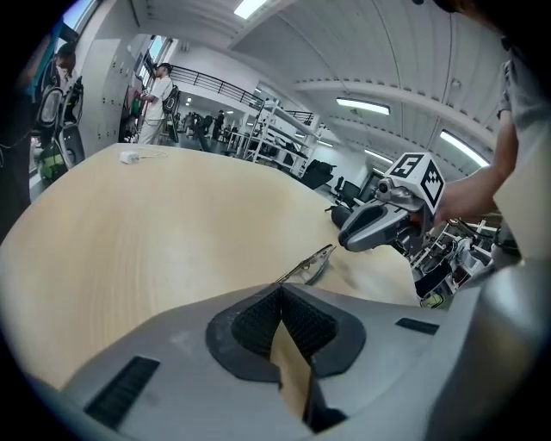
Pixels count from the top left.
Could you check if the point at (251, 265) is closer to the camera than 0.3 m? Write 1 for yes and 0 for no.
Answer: 1
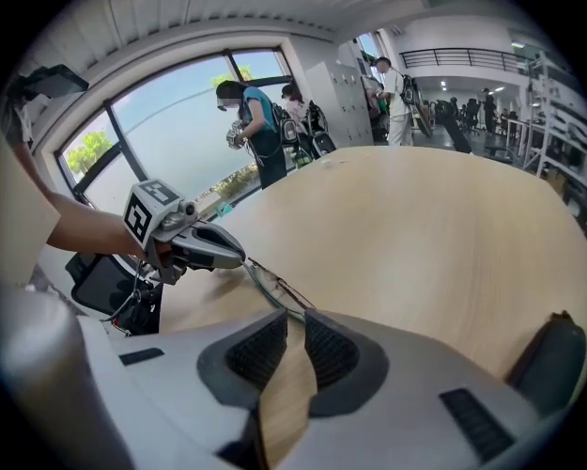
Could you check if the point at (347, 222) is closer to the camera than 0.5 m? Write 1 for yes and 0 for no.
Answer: 1
